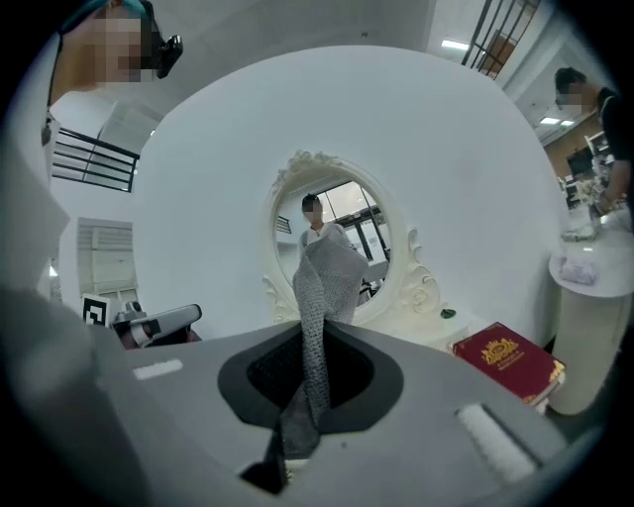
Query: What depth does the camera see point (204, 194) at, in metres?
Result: Its depth is about 0.732 metres.
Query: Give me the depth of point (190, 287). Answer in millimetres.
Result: Close to 773 millimetres.
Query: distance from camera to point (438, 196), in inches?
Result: Looks like 17.6 inches.
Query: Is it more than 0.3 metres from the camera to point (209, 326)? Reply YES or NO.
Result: YES
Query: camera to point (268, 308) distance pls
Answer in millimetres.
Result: Roughly 636 millimetres from the viewpoint.
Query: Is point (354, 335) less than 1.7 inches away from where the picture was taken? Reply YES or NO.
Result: NO
